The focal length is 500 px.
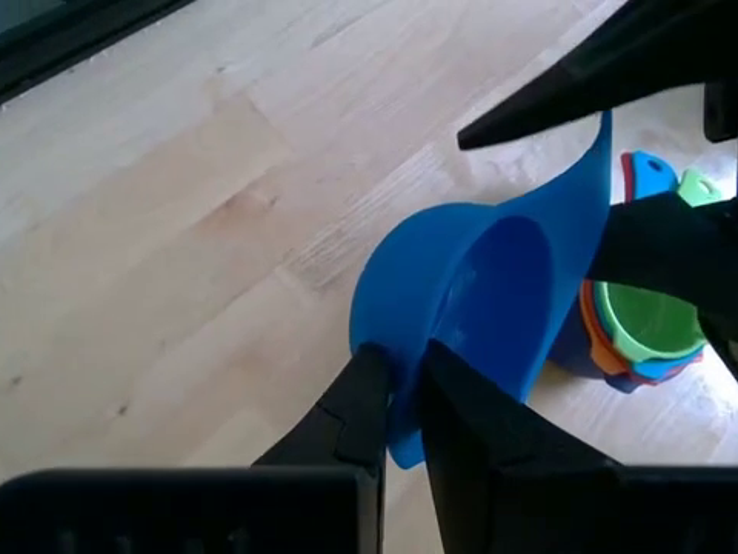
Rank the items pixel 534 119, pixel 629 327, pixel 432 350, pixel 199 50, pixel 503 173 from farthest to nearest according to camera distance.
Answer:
pixel 503 173
pixel 199 50
pixel 629 327
pixel 534 119
pixel 432 350

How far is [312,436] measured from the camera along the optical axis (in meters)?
0.064

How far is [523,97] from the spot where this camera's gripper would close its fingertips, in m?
0.084

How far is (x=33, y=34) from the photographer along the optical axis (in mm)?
247

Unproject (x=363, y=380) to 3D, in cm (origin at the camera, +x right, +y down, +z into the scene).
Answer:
(-0.1, 1.7, 8.3)

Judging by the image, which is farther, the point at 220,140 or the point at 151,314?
the point at 220,140

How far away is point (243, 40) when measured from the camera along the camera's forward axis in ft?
0.991

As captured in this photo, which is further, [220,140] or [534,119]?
[220,140]

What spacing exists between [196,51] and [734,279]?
0.287 m

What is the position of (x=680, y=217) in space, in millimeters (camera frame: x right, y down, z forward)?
(98, -19, 159)

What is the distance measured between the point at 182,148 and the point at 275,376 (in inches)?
5.40

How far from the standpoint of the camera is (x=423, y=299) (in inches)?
3.79

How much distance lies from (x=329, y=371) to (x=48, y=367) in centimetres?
13.9

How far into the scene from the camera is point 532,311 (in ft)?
0.419

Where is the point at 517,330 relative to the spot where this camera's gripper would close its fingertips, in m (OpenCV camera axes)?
(0.031, -0.007, 0.018)

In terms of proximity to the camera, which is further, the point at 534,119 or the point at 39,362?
the point at 39,362

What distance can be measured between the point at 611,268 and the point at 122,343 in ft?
0.727

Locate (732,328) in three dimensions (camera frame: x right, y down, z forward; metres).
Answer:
(0.125, 0.018, 0.174)

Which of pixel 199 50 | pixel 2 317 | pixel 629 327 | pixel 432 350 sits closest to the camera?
pixel 432 350

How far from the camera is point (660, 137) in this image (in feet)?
1.269

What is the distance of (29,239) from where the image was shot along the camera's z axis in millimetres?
243

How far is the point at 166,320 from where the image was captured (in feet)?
0.833

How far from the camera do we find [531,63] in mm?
365

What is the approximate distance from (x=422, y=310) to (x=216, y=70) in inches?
10.06

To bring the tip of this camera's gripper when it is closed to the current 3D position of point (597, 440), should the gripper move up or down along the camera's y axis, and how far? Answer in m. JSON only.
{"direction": "down", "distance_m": 0.082}

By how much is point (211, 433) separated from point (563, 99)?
0.215 m

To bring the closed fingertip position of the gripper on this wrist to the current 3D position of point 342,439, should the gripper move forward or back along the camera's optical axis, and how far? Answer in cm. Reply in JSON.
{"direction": "back", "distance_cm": 4.6}
